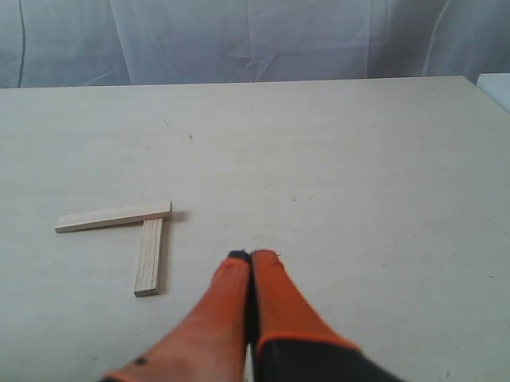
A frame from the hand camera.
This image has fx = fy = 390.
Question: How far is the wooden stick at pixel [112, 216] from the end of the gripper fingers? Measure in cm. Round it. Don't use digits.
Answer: thirty centimetres

